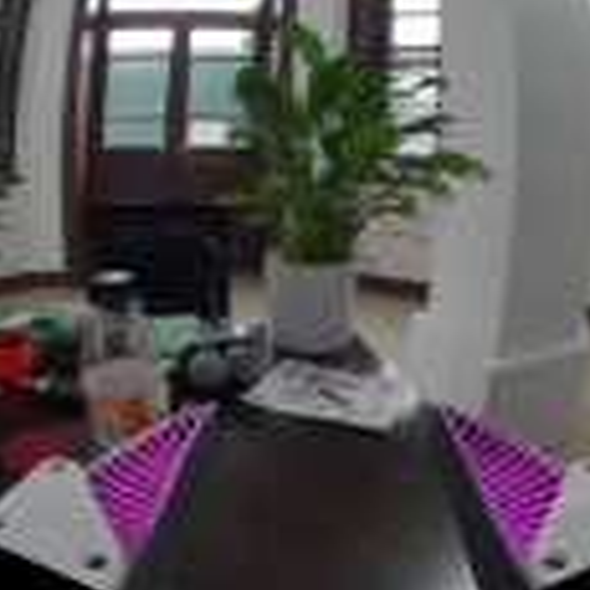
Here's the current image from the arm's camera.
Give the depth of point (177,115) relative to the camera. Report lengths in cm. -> 342.4 cm.
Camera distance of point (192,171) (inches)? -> 140.5 in.
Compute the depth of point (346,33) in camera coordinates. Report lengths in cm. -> 318.3 cm.
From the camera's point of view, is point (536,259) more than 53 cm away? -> Yes.
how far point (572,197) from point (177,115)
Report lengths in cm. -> 313.5 cm.
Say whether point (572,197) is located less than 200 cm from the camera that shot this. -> Yes.
